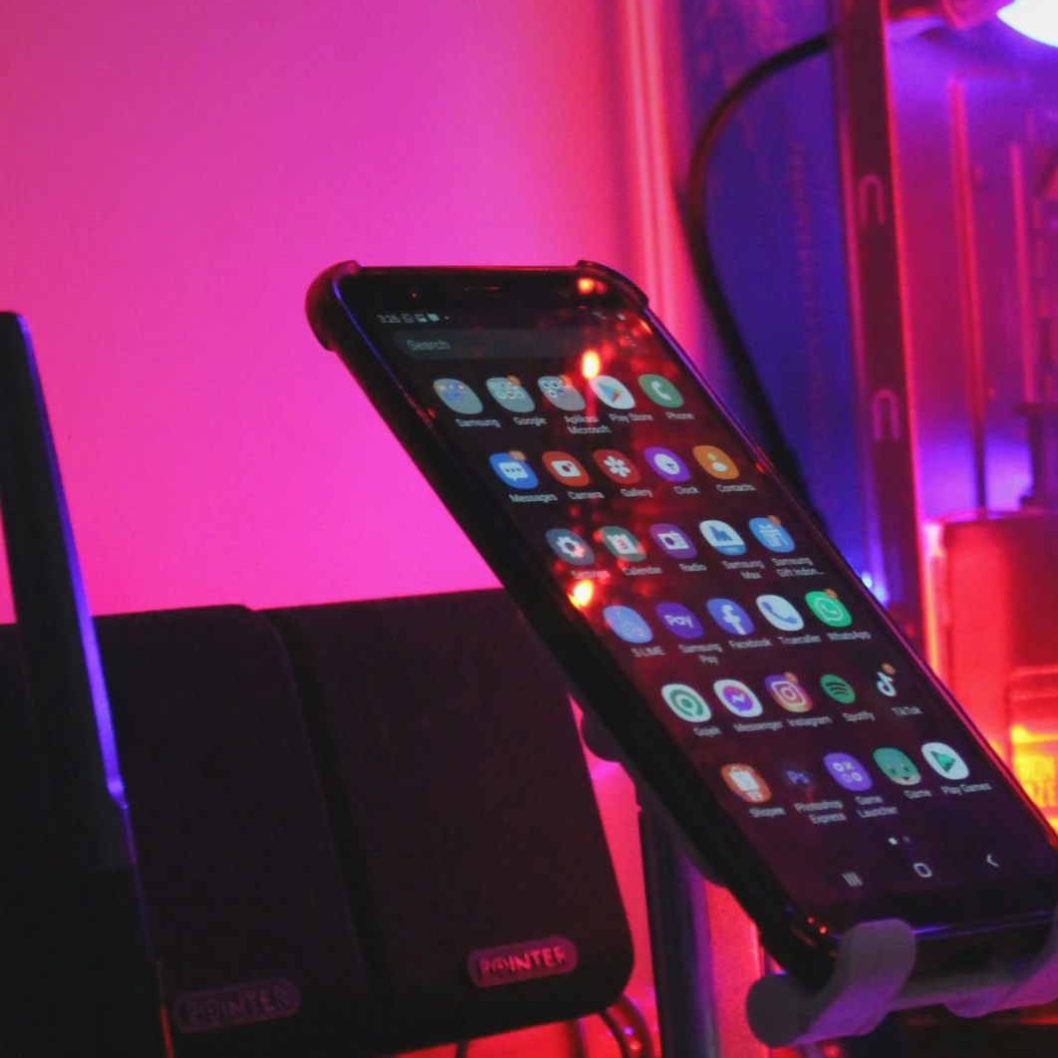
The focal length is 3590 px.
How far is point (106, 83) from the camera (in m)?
0.832
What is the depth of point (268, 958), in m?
0.727
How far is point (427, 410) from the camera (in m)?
0.575
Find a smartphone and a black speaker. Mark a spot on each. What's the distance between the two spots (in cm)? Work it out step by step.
Smartphone: at (702, 609), depth: about 58.1 cm
Black speaker: at (239, 893), depth: about 72.9 cm
Difference across the image: about 11.0 cm
Depth difference = 72.9 - 58.1 = 14.8 cm
Straight-line distance = sqrt(difference across the image^2 + depth difference^2) = sqrt(11.0^2 + 14.8^2) = 18.4 cm
